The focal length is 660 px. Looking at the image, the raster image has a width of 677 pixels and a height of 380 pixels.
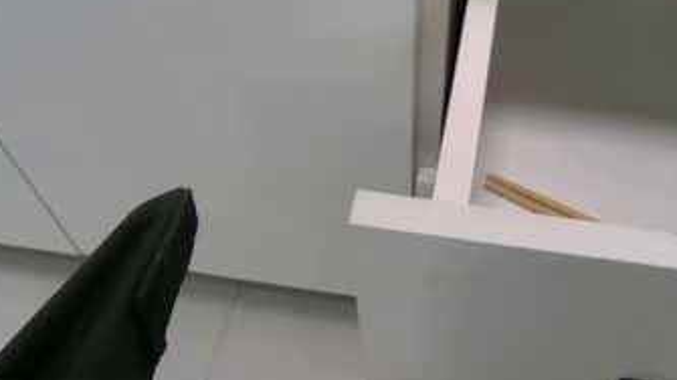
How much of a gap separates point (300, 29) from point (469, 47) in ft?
0.378

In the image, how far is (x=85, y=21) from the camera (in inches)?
18.94

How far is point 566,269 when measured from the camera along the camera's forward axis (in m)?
0.228

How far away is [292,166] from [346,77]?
10.7cm

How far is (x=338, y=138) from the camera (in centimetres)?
50.7

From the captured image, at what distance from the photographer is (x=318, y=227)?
593 millimetres

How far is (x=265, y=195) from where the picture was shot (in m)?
0.575

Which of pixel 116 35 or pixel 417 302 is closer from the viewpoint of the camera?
pixel 417 302

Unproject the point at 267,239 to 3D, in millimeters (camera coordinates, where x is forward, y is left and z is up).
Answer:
(623, 65, -47)

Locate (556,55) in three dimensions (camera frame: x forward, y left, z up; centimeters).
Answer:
(56.4, -18.8, 11.6)

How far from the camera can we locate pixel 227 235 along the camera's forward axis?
0.633m

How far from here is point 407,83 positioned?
45.6 cm

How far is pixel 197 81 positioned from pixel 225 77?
0.079 ft

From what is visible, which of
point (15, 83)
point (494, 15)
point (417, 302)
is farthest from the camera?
point (15, 83)

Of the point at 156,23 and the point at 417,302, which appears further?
the point at 156,23

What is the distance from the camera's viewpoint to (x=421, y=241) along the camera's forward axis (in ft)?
0.767

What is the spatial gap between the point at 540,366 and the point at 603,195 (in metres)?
0.219

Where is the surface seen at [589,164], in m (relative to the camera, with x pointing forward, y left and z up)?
(0.488, -0.190, 0.020)

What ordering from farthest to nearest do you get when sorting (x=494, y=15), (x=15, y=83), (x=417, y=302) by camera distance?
(x=15, y=83) > (x=494, y=15) > (x=417, y=302)

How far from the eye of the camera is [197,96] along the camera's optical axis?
20.04 inches

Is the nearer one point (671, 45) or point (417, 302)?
point (417, 302)

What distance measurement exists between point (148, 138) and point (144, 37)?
10.2cm

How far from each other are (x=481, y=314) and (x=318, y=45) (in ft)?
0.804
